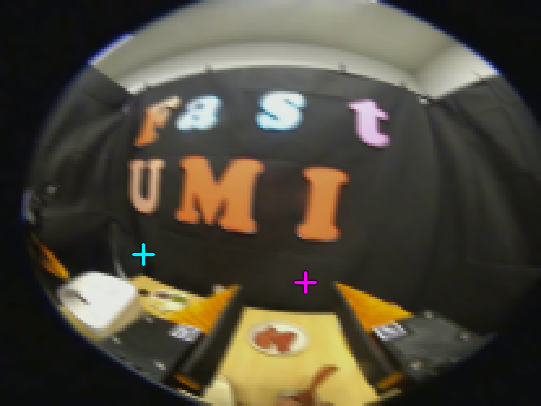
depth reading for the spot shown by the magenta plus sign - 69.7 centimetres.
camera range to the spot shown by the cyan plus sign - 78.8 centimetres.
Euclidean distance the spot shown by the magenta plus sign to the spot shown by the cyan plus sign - 88.2 centimetres.
